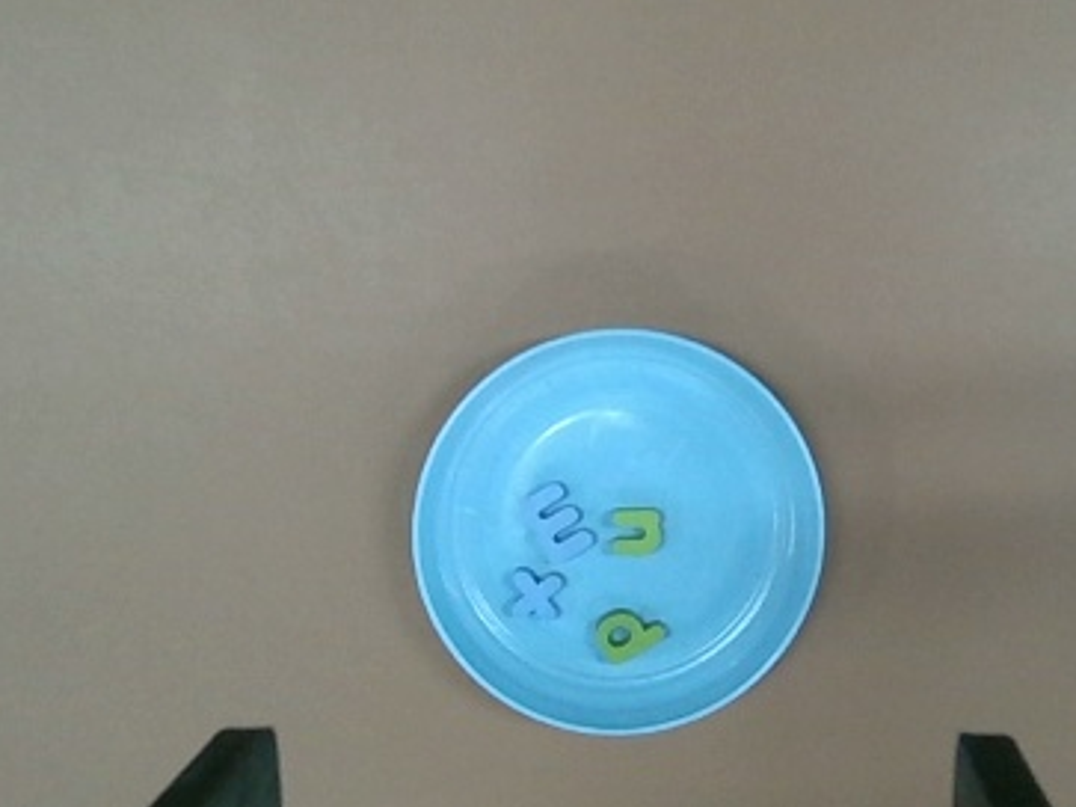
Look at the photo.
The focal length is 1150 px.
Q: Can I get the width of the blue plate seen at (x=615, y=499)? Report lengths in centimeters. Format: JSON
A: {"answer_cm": 19.8}
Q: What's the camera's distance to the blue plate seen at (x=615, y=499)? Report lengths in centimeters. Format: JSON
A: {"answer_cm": 57.6}
